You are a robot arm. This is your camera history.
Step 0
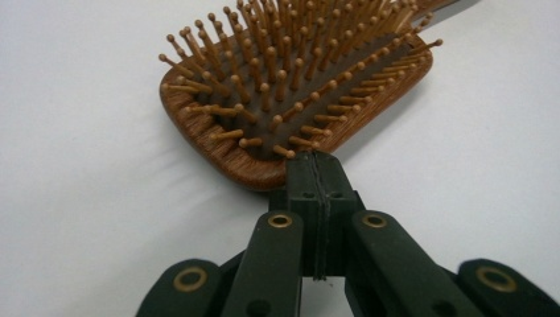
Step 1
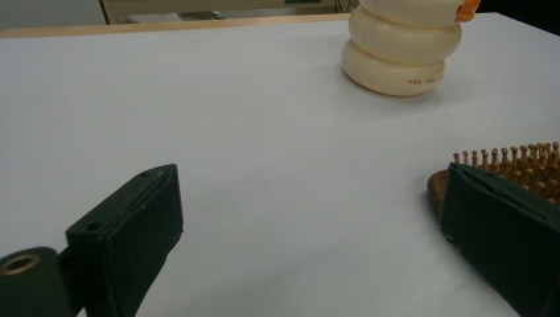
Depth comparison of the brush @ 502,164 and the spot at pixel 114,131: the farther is the spot at pixel 114,131.
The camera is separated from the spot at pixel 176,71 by 28 cm.
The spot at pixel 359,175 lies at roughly 20 cm from the camera.
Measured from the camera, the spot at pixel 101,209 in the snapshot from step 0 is 11 cm away.
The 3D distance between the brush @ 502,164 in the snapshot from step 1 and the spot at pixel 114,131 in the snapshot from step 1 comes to 27 cm.
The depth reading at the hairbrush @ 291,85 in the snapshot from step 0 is 11 cm.
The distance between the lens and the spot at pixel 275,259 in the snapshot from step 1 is 15 cm.
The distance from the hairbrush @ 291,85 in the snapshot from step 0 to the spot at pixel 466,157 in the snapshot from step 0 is 9 cm.
